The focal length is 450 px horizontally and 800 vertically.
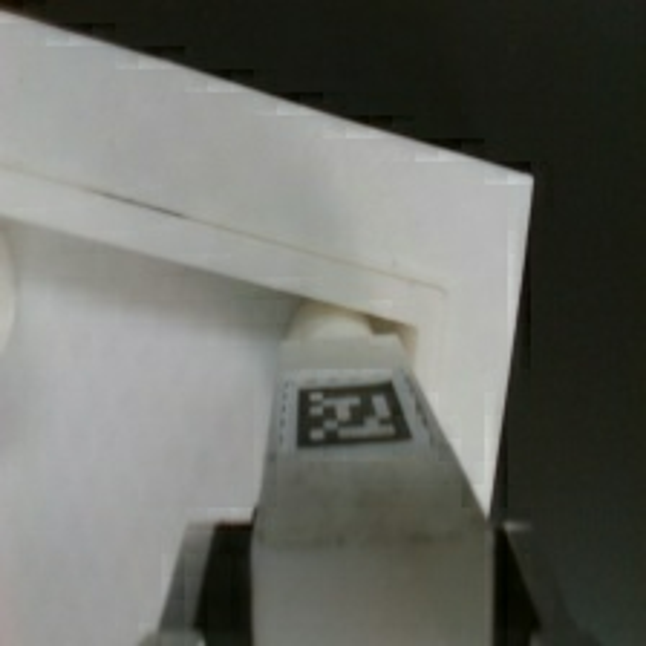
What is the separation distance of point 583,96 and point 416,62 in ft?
0.185

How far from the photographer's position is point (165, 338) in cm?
14.9

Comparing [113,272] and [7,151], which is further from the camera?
[113,272]

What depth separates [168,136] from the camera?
11.6cm

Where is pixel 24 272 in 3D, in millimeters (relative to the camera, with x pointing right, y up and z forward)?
(-95, 8, 143)

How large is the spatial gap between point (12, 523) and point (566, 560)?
7.71 inches

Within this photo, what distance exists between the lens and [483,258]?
0.127 m

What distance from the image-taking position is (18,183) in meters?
0.115

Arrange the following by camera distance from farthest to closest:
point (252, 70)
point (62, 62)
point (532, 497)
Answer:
point (532, 497) > point (252, 70) > point (62, 62)

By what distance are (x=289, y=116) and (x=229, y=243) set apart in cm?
2.5

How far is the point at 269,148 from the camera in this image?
0.118 meters

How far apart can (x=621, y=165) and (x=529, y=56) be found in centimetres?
3.9

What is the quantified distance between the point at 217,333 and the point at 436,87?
84 millimetres

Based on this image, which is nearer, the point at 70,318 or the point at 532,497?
the point at 70,318

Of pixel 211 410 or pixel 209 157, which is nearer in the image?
pixel 209 157

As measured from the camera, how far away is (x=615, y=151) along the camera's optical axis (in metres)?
0.154

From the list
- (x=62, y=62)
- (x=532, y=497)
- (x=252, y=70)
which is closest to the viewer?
(x=62, y=62)

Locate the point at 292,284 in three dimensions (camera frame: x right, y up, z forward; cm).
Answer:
(-0.9, 0.5, 12.3)

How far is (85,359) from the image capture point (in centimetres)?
14.8

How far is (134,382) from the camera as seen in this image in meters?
0.150

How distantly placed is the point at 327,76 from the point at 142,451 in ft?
0.303

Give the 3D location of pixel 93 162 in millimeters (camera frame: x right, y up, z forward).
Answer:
(-59, 22, 116)

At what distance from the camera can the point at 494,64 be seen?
148 millimetres
